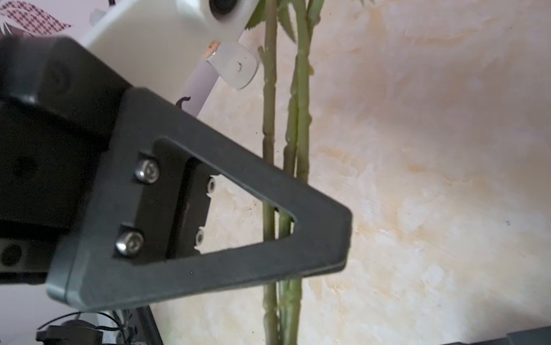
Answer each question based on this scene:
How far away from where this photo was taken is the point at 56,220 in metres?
0.089

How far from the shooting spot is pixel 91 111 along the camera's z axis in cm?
9.1

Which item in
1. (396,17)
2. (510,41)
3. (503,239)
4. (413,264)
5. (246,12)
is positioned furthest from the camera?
(396,17)

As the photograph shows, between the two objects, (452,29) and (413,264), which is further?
(452,29)

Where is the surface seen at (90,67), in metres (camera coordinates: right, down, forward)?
(-0.053, -0.028, 0.090)

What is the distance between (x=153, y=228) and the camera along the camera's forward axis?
0.321 ft

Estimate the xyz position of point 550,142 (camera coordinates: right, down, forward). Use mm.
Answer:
(202, -19, 231)

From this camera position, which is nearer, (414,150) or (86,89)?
(86,89)

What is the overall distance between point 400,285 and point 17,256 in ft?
0.850

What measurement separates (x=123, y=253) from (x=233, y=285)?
3.4cm

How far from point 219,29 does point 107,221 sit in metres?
0.087

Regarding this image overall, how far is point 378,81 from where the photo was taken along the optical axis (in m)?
0.361

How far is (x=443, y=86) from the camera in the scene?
1.002ft

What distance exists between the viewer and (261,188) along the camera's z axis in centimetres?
8.9

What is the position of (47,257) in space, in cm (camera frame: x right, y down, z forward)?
(-7.2, 2.5, 9.4)

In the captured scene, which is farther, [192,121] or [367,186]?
[367,186]

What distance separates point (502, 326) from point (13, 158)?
0.905 feet

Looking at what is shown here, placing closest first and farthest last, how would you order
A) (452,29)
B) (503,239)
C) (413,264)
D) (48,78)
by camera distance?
(48,78), (503,239), (413,264), (452,29)

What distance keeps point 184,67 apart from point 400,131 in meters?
0.243

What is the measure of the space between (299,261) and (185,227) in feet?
0.174

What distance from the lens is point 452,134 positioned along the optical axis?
28.2cm

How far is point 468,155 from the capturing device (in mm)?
265

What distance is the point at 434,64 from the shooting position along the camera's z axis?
322 mm
